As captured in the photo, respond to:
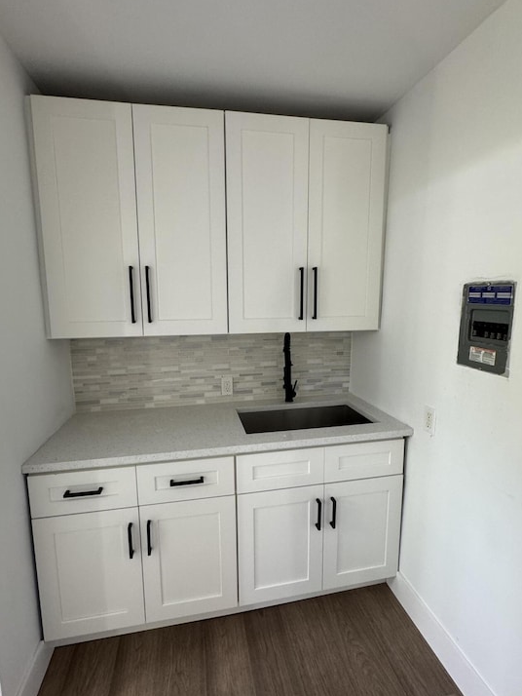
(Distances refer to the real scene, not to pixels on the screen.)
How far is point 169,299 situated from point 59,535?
109cm

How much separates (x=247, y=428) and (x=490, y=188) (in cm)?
152

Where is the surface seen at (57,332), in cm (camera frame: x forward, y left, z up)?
(151, 93, 7)

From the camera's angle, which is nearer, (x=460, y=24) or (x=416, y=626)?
(x=460, y=24)

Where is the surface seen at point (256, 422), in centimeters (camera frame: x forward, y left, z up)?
(196, 3, -43)

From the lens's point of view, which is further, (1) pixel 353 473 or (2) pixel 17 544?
(1) pixel 353 473

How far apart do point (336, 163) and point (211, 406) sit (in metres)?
1.46

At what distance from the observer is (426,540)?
159cm

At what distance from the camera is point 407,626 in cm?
162

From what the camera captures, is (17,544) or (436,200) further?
(436,200)

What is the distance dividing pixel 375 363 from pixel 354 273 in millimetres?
522

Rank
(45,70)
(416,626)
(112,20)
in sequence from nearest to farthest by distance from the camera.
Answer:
(112,20) < (45,70) < (416,626)

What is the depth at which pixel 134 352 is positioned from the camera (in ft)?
6.22

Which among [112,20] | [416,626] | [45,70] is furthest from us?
[416,626]

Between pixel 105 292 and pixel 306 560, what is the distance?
5.17ft

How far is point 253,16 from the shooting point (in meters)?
1.13

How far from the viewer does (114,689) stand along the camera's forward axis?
4.32 ft

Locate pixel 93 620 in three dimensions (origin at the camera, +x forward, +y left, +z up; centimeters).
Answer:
(143, 72, -115)

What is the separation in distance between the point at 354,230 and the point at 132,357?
1384mm

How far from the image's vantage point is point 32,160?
4.56ft

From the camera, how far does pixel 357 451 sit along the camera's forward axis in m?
1.63

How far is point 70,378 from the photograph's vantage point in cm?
183

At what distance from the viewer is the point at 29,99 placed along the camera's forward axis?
134 cm
